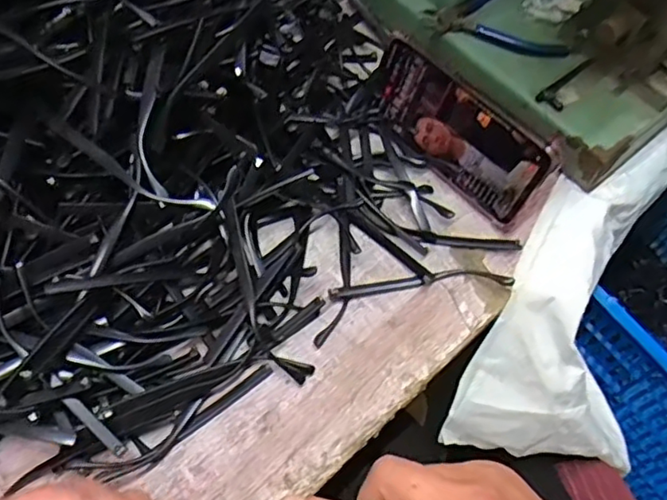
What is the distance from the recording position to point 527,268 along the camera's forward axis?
48.2cm

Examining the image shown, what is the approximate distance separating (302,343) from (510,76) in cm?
28.2

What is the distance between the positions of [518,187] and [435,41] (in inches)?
6.68

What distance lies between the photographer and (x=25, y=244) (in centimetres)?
42.3

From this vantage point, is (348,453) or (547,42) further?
(547,42)

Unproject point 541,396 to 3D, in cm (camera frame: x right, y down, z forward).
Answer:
(16.3, 11.5, 47.8)

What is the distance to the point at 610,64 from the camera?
1.680 feet

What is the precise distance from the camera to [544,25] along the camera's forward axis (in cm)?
55.6

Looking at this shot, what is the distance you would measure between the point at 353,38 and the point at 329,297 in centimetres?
26.5

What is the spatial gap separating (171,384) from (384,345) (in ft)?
0.490

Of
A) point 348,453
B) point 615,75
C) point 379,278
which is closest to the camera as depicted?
point 348,453

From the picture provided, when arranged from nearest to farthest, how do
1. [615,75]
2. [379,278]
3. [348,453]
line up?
[348,453], [379,278], [615,75]

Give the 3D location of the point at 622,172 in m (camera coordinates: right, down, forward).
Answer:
(0.243, -0.065, 0.522)

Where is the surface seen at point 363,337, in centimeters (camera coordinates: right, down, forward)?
(2.2, 6.3, 44.6)

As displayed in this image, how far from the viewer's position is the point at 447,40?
1.793 ft

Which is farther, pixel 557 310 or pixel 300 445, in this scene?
pixel 557 310

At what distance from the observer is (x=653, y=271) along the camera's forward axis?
4.347 feet

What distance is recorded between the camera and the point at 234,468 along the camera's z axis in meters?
0.394

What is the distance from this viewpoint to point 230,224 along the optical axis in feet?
1.426

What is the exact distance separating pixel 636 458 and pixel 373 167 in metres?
0.784

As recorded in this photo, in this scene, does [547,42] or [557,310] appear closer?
[557,310]

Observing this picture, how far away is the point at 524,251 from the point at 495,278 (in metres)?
0.041

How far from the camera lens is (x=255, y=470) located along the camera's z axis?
1.293 ft
